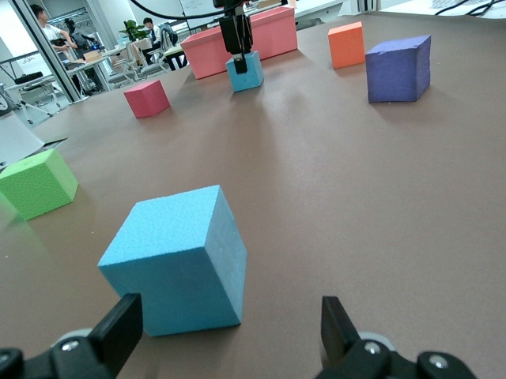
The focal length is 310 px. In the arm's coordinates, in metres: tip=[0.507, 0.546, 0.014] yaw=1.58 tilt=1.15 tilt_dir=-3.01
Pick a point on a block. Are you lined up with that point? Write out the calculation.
Block: at (179, 264)
Where the gripper would land if lowered vertically: (248, 329)
Error right in the image: about -0.020 m
Error up in the image: about 0.003 m
Image right, in the arm's axes = (cos(yaw), sin(yaw)) = (cos(1.58), sin(1.58)) = (-0.009, 1.000)
Image up, in the arm's axes = (-sin(yaw), cos(yaw)) = (-1.000, -0.009)
Move = error right * image right + error up * image up = -0.020 * (-0.009, 1.000) + 0.003 * (-1.000, -0.009) = (-0.003, -0.020) m
Target = tip + move = (0.507, 0.546) + (-0.003, -0.020) = (0.504, 0.526) m
Distance to move = sqrt((-0.003)^2 + (-0.020)^2) = 0.02022 m
Lined up (within 0.02 m)? 0.02022 >= 0.02, so no
